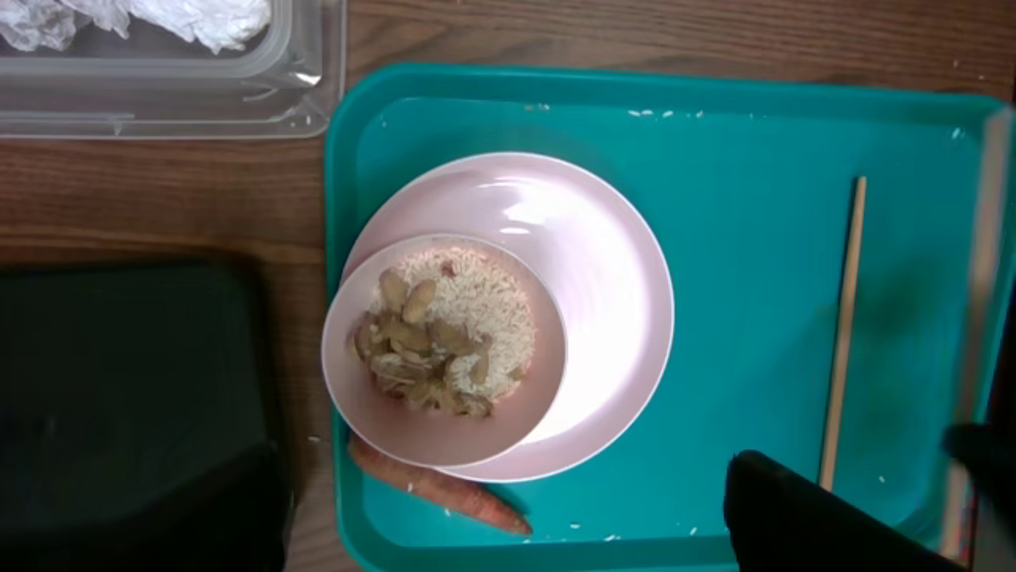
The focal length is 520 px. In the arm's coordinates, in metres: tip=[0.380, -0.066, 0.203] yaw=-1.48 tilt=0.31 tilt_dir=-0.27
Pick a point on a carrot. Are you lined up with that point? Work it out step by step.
Carrot: pixel (461, 496)
Where the gripper would land: (469, 293)
Offset right in the image ≈ -0.005 m
Offset up in the image ≈ -0.121 m
Image right, in the arm's axes = (cos(yaw), sin(yaw)) = (cos(-1.48), sin(-1.48)) = (0.091, -0.996)
Image up, in the arm's axes = (-sin(yaw), cos(yaw)) = (0.996, 0.091)
Move = offset right · image right + offset up · image up = -0.005 · (0.091, -0.996) + (-0.121) · (0.996, 0.091) = (-0.121, -0.006) m
Target = tip + move = (0.380, -0.066) + (-0.121, -0.006) = (0.259, -0.072) m
Length of the move = √((-0.121)² + (-0.006)²) = 0.121 m
Lined up (within 0.02 m)? 0.121 ≥ 0.02, so no
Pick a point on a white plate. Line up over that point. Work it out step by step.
White plate: pixel (611, 318)
Where the gripper would land: (469, 293)
Offset right in the image ≈ 0.085 m
Offset up in the image ≈ -0.019 m
Image right, in the arm's axes = (cos(yaw), sin(yaw)) = (cos(-1.48), sin(-1.48)) = (0.091, -0.996)
Image up, in the arm's axes = (-sin(yaw), cos(yaw)) = (0.996, 0.091)
Move = offset right · image right + offset up · image up = 0.085 · (0.091, -0.996) + (-0.019) · (0.996, 0.091) = (-0.011, -0.086) m
Target = tip + move = (0.380, -0.066) + (-0.011, -0.086) = (0.369, -0.152) m
Length of the move = √((-0.011)² + (-0.086)²) = 0.087 m
Already lined up (within 0.02 m)? 0.087 ≥ 0.02, so no
